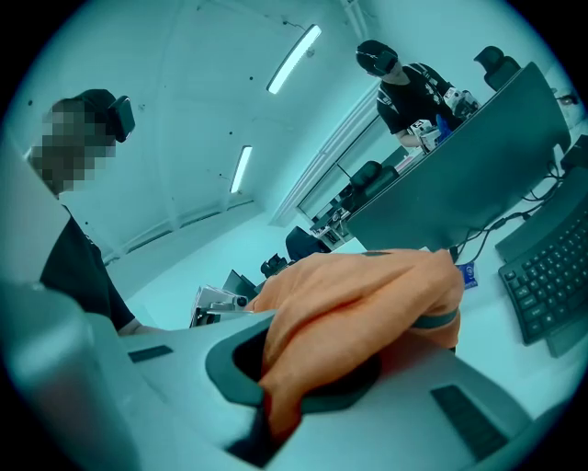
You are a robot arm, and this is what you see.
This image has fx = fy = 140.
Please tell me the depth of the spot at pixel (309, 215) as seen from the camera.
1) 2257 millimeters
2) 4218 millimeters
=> 2)
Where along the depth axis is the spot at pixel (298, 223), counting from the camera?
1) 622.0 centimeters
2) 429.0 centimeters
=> 2)
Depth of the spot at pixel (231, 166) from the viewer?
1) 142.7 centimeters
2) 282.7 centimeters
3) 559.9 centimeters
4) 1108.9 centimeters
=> 2)
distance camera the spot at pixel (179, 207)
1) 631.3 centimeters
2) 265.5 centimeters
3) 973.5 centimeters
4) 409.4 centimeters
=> 2)
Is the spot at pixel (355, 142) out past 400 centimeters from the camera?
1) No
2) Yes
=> 1)
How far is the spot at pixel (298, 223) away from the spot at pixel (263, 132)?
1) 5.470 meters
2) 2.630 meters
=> 2)
